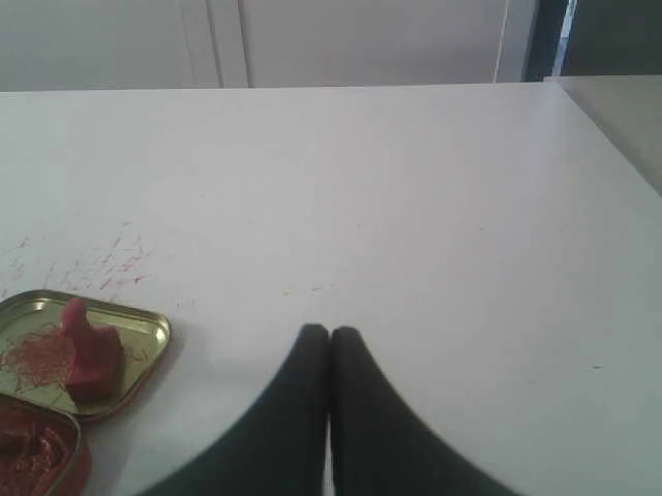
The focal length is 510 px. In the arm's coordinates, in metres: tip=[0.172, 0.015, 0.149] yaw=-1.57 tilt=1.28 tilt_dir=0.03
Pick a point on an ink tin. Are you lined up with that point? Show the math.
Ink tin: at (71, 437)
Going straight down, the gripper lands: below the picture
Error right in the picture ≈ -0.149 m
Error up in the picture ≈ 0.076 m
Picture right, in the arm's axes = (cos(yaw), sin(yaw)) = (cos(-1.57), sin(-1.57)) = (0.001, -1.000)
Picture up, in the arm's axes = (-sin(yaw), cos(yaw)) = (1.000, 0.001)
Move = error right × picture right + error up × picture up = -0.149 × (0.001, -1.000) + 0.076 × (1.000, 0.001) = (0.076, 0.149) m
Target = tip + move = (0.172, 0.015) + (0.076, 0.149) = (0.248, 0.164) m
Distance to move = √(0.076² + 0.149²) = 0.167 m
Lined up (within 0.02 m)? 0.167 ≥ 0.02, so no
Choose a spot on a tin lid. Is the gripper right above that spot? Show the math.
Tin lid: at (138, 326)
Going straight down, the gripper lands: below the picture
Error right in the picture ≈ -0.142 m
Error up in the picture ≈ 0.161 m
Picture right, in the arm's axes = (cos(yaw), sin(yaw)) = (cos(-1.57), sin(-1.57)) = (0.001, -1.000)
Picture up, in the arm's axes = (-sin(yaw), cos(yaw)) = (1.000, 0.001)
Move = error right × picture right + error up × picture up = -0.142 × (0.001, -1.000) + 0.161 × (1.000, 0.001) = (0.161, 0.142) m
Target = tip + move = (0.172, 0.015) + (0.161, 0.142) = (0.333, 0.157) m
Distance to move = √(0.161² + 0.142²) = 0.215 m
Lined up (within 0.02 m)? 0.215 ≥ 0.02, so no
